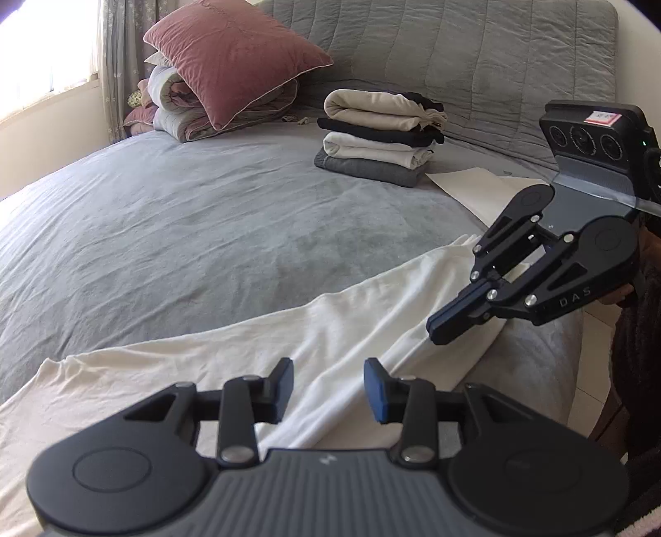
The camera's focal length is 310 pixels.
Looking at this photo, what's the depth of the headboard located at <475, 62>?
Somewhere near 60.1 cm.
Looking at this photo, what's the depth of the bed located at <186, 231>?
Somewhere near 37.0 cm.
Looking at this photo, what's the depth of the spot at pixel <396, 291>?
Somewhere near 26.9 cm.
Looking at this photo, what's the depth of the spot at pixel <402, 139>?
Somewhere near 43.6 cm.
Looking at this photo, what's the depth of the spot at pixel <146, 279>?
Somewhere near 29.0 cm.
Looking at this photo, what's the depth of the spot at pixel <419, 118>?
Somewhere near 43.4 cm.
